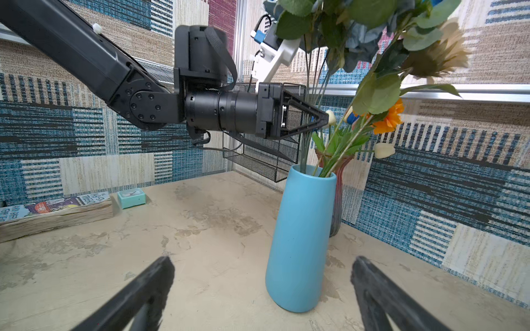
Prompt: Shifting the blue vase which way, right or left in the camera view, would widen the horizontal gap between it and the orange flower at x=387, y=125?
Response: Left

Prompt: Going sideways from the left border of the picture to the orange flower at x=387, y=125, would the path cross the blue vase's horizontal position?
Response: Yes

